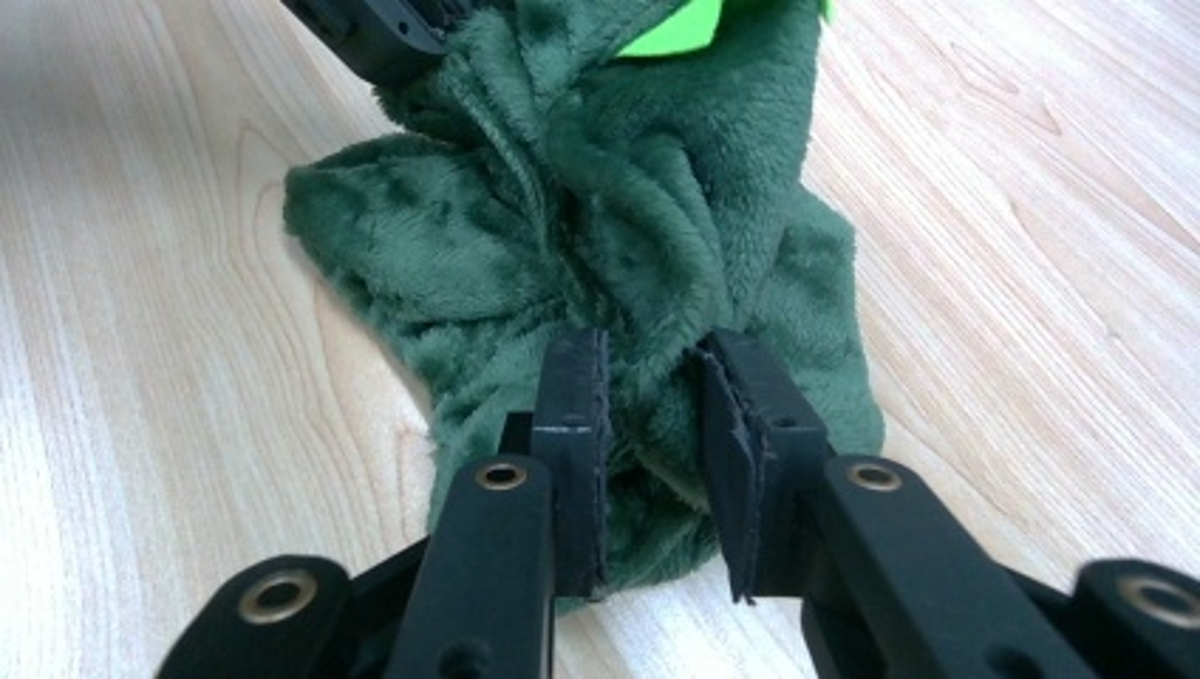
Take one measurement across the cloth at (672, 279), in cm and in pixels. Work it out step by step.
Physical size ≈ 13.1 cm
Endpoints: (367, 322), (852, 254)
Apparent size = √((852 − 367)² + (322 − 254)²) = 490 px
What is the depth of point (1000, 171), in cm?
23.8
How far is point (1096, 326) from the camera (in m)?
0.207
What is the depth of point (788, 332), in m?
0.126
